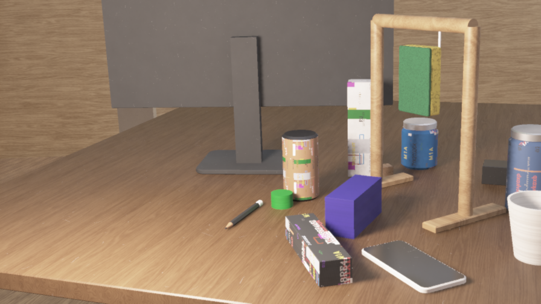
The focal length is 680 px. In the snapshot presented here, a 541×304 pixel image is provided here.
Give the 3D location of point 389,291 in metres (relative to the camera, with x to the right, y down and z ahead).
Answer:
(0.155, 0.182, 0.894)

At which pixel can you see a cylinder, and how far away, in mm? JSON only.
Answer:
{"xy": [282, 199], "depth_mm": 1209}

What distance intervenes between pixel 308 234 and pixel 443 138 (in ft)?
2.580

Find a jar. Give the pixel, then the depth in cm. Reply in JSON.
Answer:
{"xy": [419, 143], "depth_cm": 139.8}

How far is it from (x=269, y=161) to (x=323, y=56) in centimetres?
25.4

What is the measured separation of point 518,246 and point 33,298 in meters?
2.211

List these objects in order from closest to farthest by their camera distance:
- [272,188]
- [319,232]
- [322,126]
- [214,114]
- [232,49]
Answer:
[319,232], [272,188], [232,49], [322,126], [214,114]

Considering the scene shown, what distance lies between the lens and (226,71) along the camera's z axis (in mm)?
1461

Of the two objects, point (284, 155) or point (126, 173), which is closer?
point (284, 155)

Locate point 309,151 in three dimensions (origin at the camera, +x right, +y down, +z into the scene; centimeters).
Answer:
(7.0, -0.1, 122.6)

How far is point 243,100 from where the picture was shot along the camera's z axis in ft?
4.741

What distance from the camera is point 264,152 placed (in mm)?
1563

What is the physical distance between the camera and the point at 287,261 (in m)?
0.996

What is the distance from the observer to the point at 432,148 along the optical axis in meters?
1.405

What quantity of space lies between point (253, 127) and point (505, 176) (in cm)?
51.6

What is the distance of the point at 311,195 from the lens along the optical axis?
4.093 ft

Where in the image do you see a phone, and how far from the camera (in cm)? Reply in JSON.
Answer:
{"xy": [413, 266], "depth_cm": 94.3}

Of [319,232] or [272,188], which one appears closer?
[319,232]

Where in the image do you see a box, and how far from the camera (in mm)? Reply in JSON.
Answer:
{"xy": [319, 250], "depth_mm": 935}

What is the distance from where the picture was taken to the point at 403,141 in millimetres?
1423

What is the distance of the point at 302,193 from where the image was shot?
1242 millimetres
